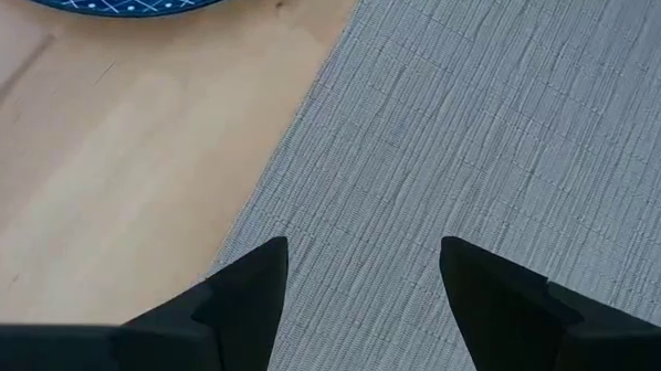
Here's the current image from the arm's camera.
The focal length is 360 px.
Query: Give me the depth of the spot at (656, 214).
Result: Estimated at 224 mm.
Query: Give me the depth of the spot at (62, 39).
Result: Estimated at 186 mm.
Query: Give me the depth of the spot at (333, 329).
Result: Estimated at 191 mm.
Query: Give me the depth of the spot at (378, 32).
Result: Estimated at 210 mm.
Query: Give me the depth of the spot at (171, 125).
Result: Estimated at 190 mm.
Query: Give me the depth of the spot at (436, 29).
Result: Estimated at 215 mm.
